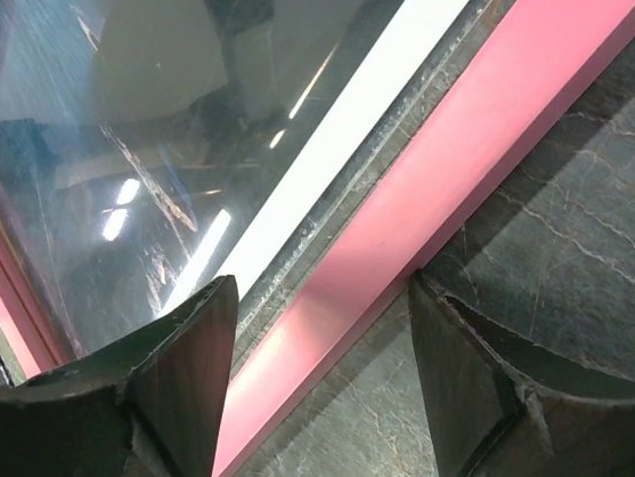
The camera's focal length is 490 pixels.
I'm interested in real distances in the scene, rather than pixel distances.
Q1. Please estimate how far the spot at (132, 3) lies from the spot at (603, 286). Roughly is fine.
A1. Close to 211 mm.

Q2. Please estimate how far the spot at (60, 237) lies from the spot at (353, 280). Roughly is fine.
A2. Close to 213 mm.

Q3. Please estimate how far the spot at (262, 40) lies from the spot at (610, 38). Roughly is fine.
A3. Close to 112 mm.

Q4. Is the spot at (132, 3) more than 400 mm from where the picture was taken? Reply YES or NO.
A4. NO

Q5. How far does the camera sit from the spot at (603, 286)? Roughly is fine.
A5. It's 121 mm away.

Q6. What's the depth to the spot at (262, 40)? Roughly is fine.
A6. 174 mm, roughly.

